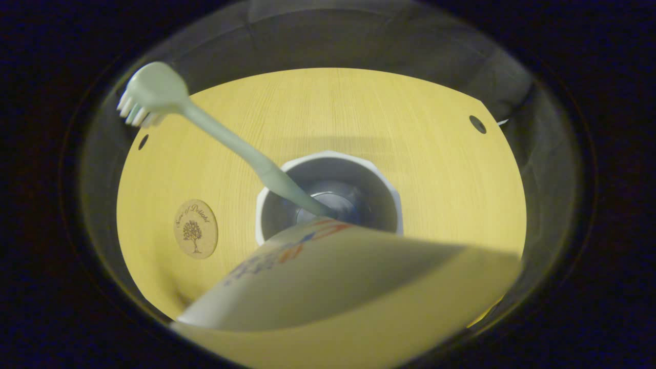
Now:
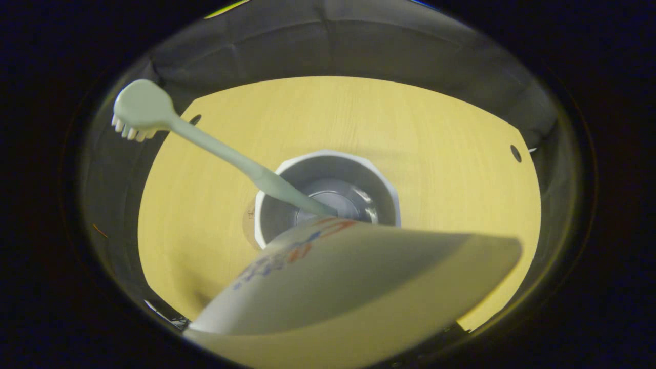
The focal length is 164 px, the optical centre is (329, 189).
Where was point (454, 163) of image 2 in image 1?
[383, 141]
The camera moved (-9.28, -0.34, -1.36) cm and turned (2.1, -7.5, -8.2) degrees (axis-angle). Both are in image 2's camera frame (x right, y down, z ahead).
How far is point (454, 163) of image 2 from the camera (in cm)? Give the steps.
In image 1: (383, 141)
Lens distortion: too large to triangulate
Estimated depth ≈ 19.9 cm
